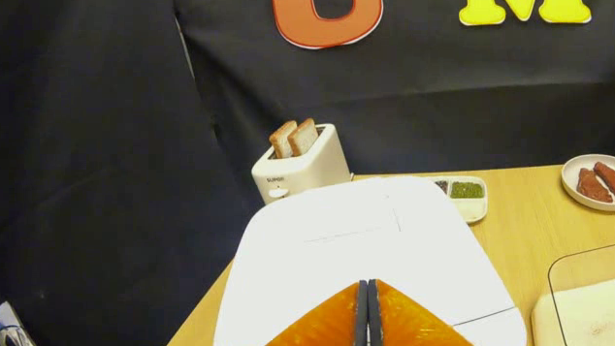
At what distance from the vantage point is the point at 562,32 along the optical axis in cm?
44.5

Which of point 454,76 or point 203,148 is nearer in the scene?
point 454,76

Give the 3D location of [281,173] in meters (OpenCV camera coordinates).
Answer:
(-0.042, 0.002, 0.500)

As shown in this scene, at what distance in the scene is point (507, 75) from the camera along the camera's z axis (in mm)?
550

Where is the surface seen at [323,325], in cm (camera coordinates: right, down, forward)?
(0.3, 6.7, 10.7)

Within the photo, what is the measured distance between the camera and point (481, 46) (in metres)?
0.542

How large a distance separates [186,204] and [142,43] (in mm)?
478

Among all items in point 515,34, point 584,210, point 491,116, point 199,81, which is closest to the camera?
point 584,210

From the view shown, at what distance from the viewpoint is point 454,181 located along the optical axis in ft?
1.904

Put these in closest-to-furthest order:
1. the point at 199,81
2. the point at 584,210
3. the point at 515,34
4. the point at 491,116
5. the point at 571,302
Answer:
the point at 571,302 → the point at 584,210 → the point at 515,34 → the point at 491,116 → the point at 199,81

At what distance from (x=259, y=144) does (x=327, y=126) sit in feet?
0.915

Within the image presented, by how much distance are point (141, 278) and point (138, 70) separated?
58.9 cm

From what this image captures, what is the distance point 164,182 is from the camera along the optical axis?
740 millimetres

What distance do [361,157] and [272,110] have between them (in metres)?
0.261

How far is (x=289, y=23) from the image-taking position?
2.143ft

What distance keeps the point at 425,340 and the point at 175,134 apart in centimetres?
77.6

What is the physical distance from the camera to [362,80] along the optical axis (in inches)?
26.19

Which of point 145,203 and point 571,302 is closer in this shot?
point 571,302

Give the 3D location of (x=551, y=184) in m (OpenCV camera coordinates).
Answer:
(0.470, 0.036, 0.468)

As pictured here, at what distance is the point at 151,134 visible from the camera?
69.8cm

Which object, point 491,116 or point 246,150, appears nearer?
point 491,116

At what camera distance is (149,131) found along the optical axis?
2.273 feet

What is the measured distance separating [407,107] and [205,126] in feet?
1.724
